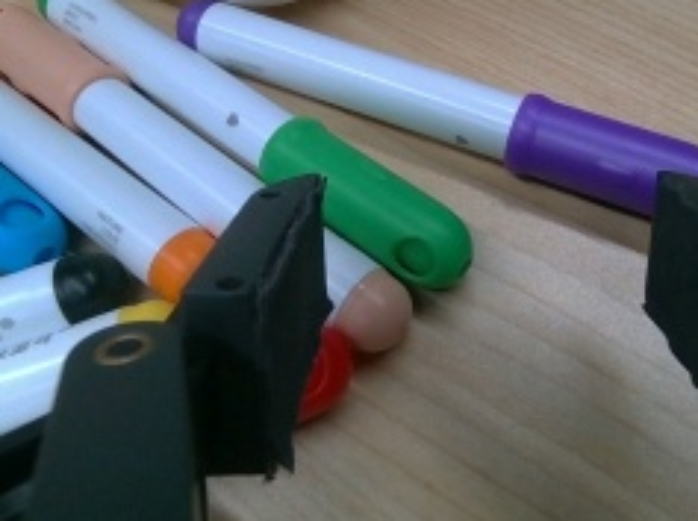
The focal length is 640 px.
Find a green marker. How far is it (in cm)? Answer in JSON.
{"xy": [387, 216], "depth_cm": 12.2}
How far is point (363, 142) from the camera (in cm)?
14.8
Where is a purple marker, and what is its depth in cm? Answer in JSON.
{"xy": [566, 148], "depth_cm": 12.9}
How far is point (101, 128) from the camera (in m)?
0.141
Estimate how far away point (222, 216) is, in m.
0.127
